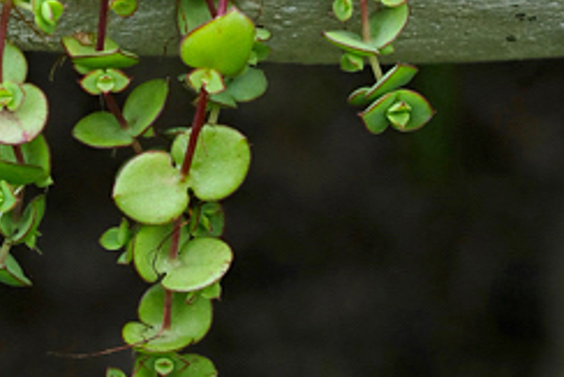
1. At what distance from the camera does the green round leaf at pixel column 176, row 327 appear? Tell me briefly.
Looks like 267 millimetres.
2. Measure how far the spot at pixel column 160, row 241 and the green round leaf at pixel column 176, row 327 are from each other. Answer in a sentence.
They're about 14 millimetres apart.
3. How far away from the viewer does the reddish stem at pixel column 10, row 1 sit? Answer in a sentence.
It's 258 millimetres away.
